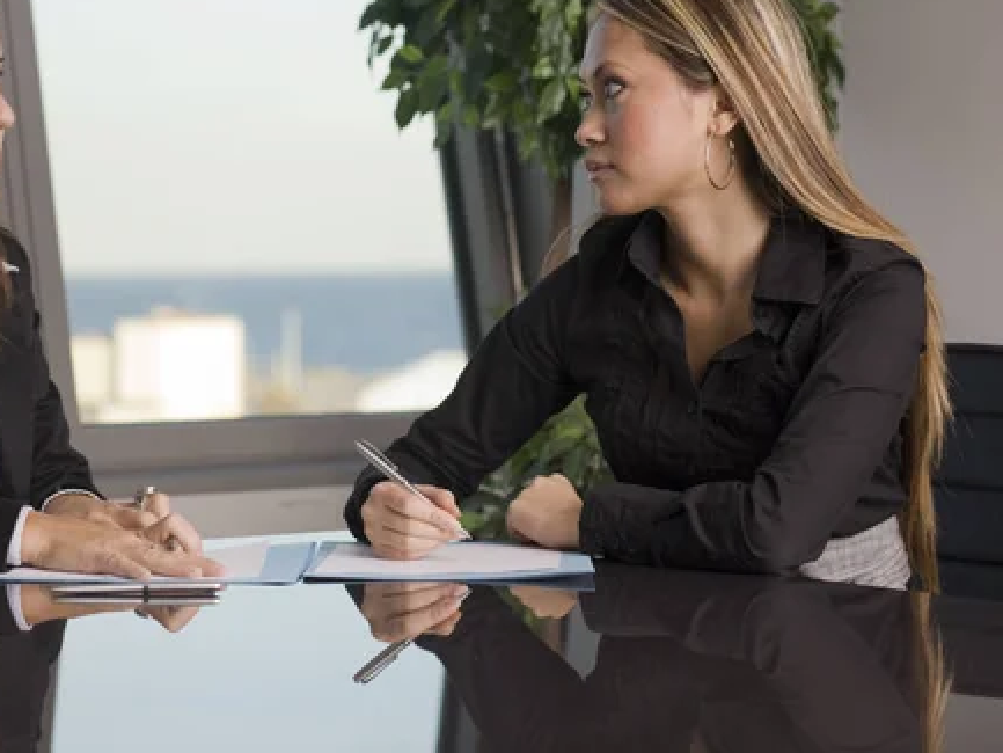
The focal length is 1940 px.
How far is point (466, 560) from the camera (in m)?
2.023
